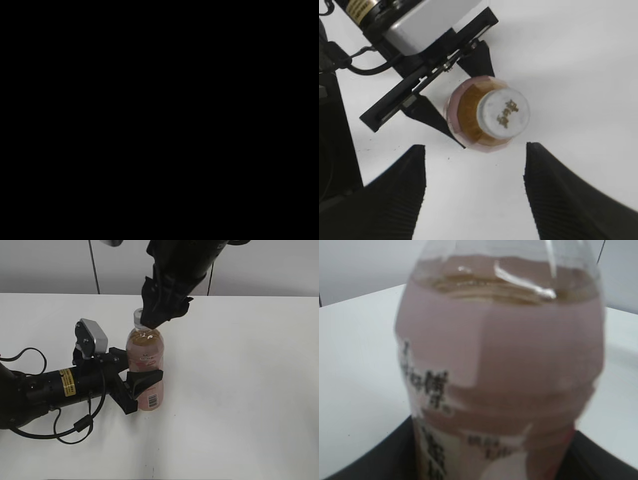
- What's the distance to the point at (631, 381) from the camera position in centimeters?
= 34.2
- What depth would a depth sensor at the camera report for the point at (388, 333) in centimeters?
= 39.4
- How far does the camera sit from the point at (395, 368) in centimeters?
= 31.8
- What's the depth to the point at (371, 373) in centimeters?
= 30.5
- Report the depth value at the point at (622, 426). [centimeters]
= 26.8
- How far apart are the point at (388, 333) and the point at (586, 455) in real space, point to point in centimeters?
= 36.9
